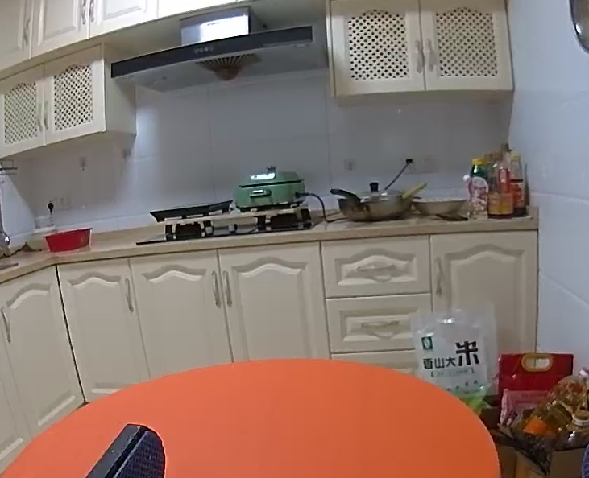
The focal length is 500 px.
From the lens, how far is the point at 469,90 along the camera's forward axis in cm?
214.0

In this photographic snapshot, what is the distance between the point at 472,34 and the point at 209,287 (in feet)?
5.388

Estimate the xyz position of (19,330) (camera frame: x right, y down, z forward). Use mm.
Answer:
(-1177, 357, 1941)

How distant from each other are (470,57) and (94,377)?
2412 mm

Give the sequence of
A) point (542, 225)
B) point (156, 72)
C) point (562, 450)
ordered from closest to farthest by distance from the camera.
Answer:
point (562, 450)
point (542, 225)
point (156, 72)

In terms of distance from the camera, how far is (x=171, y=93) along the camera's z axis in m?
2.801

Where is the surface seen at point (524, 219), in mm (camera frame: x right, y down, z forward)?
(910, -89, 1909)

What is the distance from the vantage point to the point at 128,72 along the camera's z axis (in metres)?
2.363

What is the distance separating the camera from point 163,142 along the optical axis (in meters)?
2.838

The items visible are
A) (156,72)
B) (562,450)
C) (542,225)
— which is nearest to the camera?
(562,450)

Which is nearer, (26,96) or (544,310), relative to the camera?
(544,310)

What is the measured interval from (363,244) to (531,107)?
89.1 centimetres

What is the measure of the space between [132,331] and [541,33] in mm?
2219

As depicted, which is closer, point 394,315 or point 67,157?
point 394,315

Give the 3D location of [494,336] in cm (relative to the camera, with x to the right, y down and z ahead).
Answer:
(79.2, 38.7, 192.2)

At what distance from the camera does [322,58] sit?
8.235ft

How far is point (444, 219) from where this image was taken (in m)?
2.086

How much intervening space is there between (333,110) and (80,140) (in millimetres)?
1438

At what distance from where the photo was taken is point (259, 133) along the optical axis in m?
2.729

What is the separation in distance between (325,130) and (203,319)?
1.141 meters

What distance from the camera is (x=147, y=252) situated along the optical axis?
2357 millimetres

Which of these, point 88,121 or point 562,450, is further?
point 88,121

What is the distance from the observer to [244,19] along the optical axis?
88.59 inches
